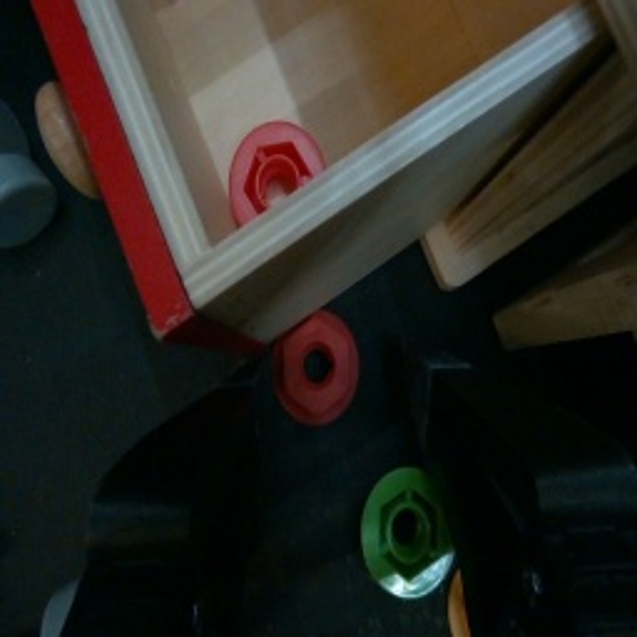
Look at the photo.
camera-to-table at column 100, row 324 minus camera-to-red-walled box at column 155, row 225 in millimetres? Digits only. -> 98
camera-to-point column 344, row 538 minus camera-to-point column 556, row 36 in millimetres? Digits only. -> 85
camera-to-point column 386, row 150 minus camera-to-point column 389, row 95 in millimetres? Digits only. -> -96
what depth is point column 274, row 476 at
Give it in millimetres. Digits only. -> 153
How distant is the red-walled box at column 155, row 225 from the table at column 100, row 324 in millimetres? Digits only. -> 117
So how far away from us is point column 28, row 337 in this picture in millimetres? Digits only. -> 157
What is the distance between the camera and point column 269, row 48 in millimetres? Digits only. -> 162
